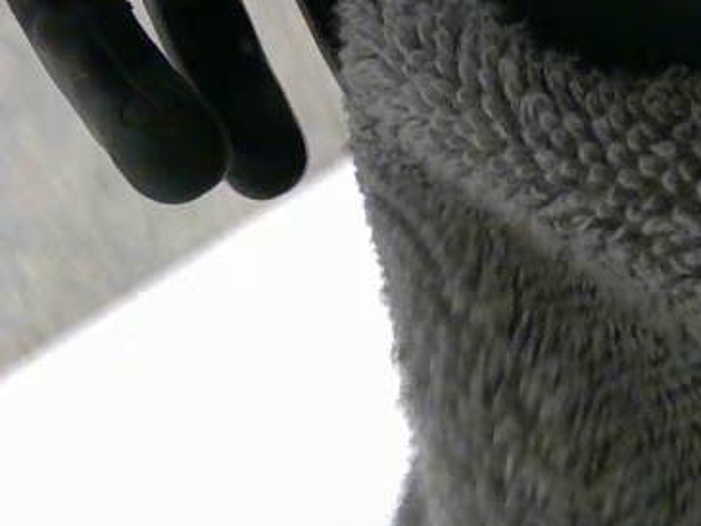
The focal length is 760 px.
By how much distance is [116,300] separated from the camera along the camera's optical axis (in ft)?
2.151

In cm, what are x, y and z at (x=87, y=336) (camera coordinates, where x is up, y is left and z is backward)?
(-5.9, 21.1, -62.4)

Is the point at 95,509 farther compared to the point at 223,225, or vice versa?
the point at 223,225

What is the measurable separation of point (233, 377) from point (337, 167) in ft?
0.882

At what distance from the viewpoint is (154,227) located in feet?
2.135

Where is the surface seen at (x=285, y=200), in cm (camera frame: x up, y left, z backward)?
(5.6, 5.7, -67.2)

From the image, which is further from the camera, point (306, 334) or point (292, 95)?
point (292, 95)

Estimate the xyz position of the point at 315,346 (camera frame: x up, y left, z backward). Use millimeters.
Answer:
(-50, 20, -463)

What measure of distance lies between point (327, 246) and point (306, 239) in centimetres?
3.4

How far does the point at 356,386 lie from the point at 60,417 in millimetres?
227

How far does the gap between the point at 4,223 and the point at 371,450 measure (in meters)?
0.387

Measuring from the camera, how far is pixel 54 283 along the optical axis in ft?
2.090

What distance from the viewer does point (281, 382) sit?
0.449 meters

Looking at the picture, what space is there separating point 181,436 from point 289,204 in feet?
0.869

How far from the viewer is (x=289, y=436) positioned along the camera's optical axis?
0.409 meters

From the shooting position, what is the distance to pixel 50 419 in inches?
20.91

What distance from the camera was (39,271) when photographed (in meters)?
0.630

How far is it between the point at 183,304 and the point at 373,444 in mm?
255

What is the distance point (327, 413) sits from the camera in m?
0.413

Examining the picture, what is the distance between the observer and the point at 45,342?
25.43 inches
